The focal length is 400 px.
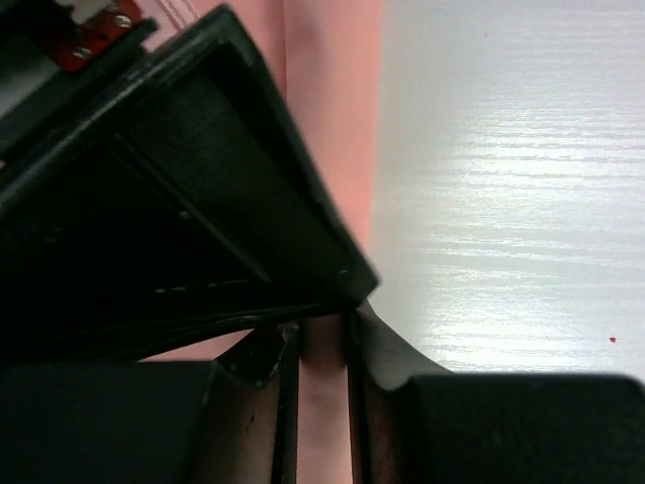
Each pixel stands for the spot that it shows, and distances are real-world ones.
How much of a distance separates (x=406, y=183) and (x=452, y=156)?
1.9cm

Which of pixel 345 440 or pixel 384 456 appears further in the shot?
pixel 345 440

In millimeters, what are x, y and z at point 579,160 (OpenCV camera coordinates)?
(91, -30, 141)

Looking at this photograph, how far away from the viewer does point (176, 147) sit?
0.065m

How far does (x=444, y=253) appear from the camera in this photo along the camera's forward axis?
0.148 metres

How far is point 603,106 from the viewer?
0.138m

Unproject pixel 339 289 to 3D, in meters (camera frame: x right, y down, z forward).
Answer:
(0.003, 0.012, 0.100)

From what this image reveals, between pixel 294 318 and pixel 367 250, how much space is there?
0.061 metres

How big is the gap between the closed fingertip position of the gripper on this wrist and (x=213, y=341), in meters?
0.051

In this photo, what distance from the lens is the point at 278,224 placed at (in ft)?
0.269

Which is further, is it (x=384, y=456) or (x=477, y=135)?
(x=477, y=135)

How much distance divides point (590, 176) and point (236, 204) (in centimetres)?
13.0

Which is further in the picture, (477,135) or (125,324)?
(477,135)

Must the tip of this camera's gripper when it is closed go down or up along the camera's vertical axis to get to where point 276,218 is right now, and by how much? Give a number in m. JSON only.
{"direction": "up", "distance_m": 0.024}

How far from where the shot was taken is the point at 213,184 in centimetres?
7.1

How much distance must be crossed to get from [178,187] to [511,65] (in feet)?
0.424

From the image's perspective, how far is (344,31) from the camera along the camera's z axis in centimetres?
13.5

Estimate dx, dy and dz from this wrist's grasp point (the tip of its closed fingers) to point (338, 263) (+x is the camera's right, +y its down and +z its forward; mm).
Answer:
(4, -14, -54)

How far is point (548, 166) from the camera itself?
0.466ft

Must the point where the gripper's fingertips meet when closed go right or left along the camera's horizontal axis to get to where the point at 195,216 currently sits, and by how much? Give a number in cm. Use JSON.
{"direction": "left", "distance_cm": 2.3}

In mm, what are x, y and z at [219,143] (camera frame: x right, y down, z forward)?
(-19, -17, 68)

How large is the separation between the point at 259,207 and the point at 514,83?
4.51 inches

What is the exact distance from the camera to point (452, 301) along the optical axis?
14.9 cm

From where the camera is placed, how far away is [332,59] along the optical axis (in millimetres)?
137
